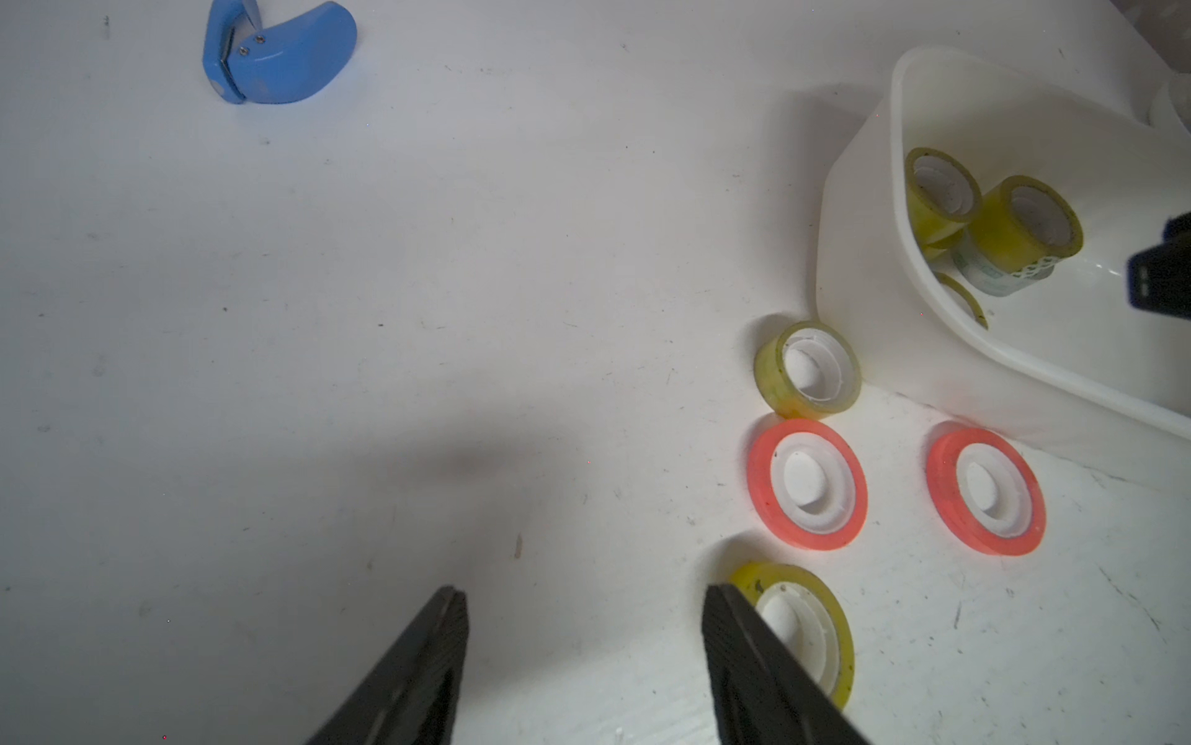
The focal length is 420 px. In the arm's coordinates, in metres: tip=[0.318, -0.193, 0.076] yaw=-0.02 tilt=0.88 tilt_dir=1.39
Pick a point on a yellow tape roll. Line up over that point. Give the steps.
Yellow tape roll: pixel (779, 588)
Where the gripper would land: (555, 580)
Gap right in the picture ≈ 0.082 m
Gap up in the picture ≈ -0.002 m
Picture right, in the arm's axes = (cos(yaw), sin(yaw)) = (cos(-0.02), sin(-0.02)) = (1.000, -0.020)
Picture up, in the arm's axes = (-sin(yaw), cos(yaw)) = (0.020, 1.000)
Move = gap right × picture right + gap up × picture up = 0.082 × (1.000, -0.020) + (-0.002) × (0.020, 1.000) = (0.082, -0.004) m
New position = tip + move = (0.318, -0.193) + (0.082, -0.004) = (0.400, -0.197) m
Distance to move = √(0.082² + (-0.004)²) = 0.082 m
Already lined up (within 0.02 m)? 0.082 ≥ 0.02, so no
